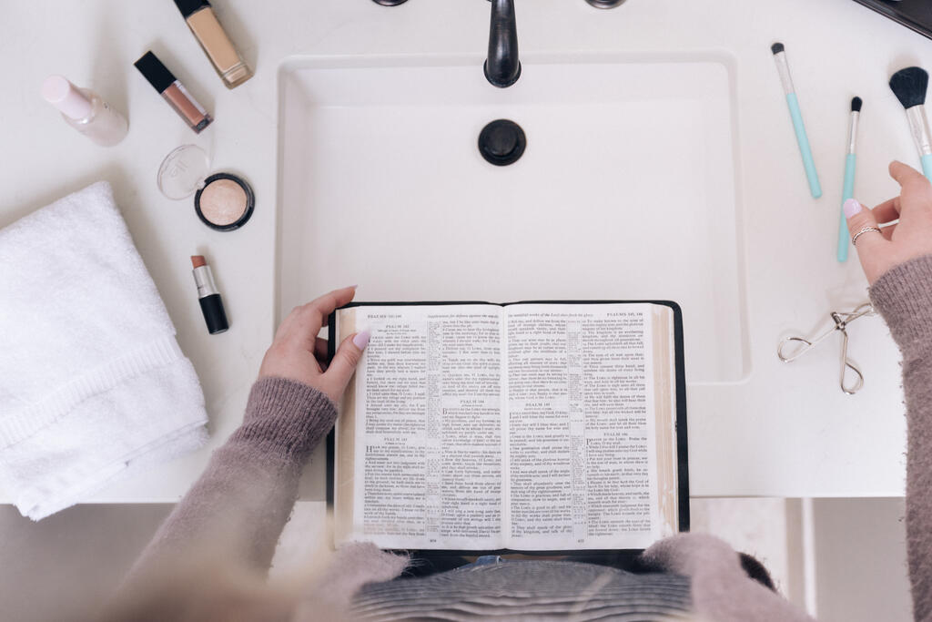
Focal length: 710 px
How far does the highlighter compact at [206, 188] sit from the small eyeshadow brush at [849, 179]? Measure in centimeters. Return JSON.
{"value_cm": 59.6}

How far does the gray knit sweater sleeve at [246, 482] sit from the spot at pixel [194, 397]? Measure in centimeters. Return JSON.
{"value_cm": 10.2}

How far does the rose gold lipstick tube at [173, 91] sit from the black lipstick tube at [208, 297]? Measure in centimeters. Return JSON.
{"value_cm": 19.5}

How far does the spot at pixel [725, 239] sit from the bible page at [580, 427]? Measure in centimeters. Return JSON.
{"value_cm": 24.2}

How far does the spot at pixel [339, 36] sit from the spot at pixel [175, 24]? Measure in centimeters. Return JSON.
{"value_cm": 16.0}

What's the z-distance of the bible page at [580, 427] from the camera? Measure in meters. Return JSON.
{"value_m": 0.640}

